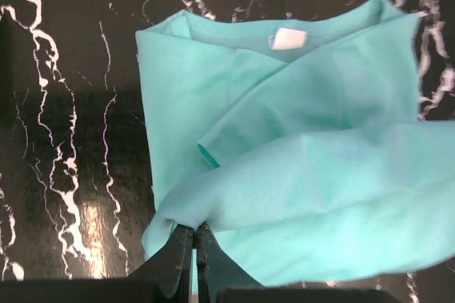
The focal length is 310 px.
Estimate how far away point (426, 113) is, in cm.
28.8
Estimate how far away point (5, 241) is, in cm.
26.6
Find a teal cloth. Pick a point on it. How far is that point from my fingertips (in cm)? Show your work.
Where the fingertips would meet: pixel (196, 229), depth: about 14.9 cm
Teal cloth: pixel (299, 149), depth: about 16.0 cm
Forward = object depth - fingertip depth = 16.0 - 14.9 = 1.1 cm
Right of the fingertips: about 5.3 cm
Down from the fingertips: about -4.0 cm
Total distance = sqrt(forward^2 + right^2 + down^2) = sqrt(1.1^2 + 5.3^2 + (-4.0)^2) = 6.7 cm
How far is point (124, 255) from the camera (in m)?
0.28
